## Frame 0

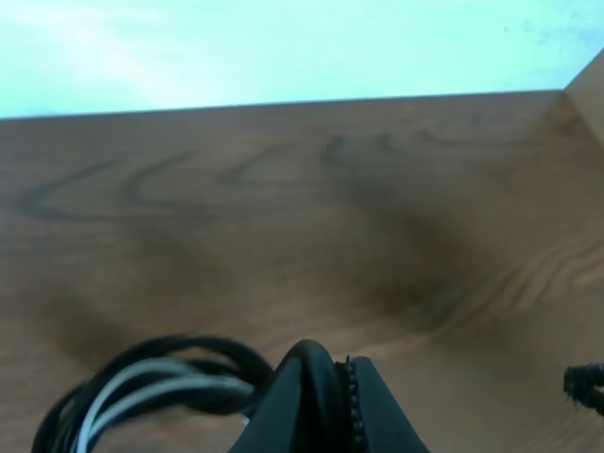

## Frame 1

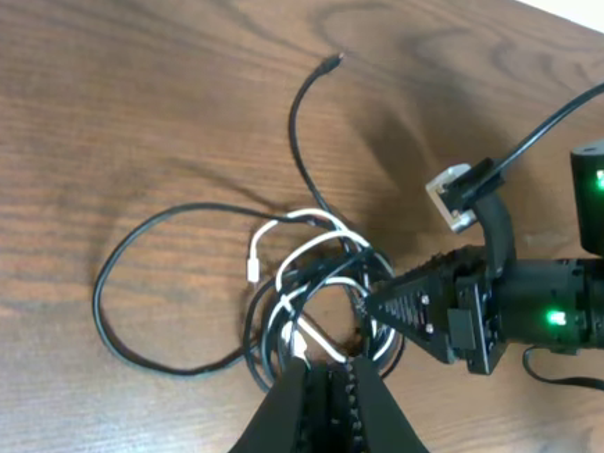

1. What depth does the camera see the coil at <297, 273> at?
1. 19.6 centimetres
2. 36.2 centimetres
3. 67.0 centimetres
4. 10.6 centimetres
2.
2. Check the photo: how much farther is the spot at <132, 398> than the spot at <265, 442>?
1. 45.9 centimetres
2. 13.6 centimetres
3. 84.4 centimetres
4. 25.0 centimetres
4.
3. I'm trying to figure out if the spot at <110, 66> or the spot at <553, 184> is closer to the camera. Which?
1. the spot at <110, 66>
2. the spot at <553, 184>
1.
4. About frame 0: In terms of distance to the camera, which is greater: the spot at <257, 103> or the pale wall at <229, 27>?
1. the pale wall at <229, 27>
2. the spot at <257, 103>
2.
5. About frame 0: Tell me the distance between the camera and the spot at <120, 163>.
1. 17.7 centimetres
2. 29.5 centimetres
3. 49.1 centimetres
3.
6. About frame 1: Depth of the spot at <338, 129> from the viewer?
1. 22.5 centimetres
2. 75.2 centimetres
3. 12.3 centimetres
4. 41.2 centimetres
4.
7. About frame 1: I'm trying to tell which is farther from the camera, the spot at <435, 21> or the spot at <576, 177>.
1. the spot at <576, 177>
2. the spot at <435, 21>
2.
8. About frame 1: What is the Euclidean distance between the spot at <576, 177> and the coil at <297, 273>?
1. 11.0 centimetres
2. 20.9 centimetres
2.
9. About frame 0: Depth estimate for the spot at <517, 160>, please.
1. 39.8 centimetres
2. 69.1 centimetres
2.
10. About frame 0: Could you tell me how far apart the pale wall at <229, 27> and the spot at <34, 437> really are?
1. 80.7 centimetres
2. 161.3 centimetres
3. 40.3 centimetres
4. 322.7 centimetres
3.
